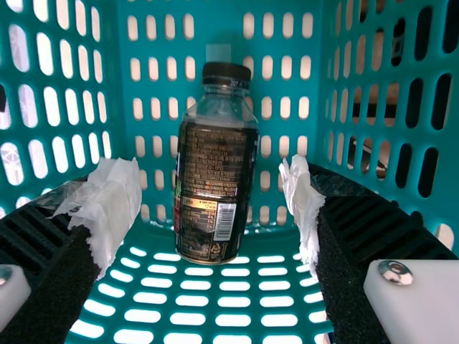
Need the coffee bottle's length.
roughly 16.4 centimeters
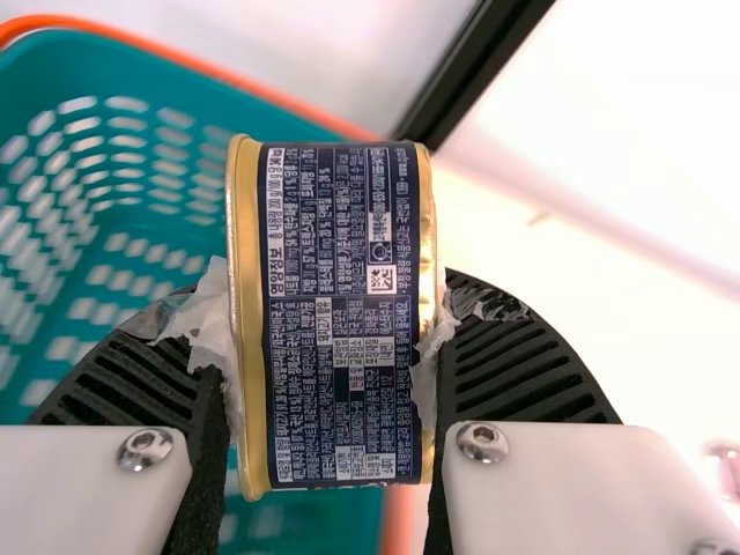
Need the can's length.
roughly 7.9 centimeters
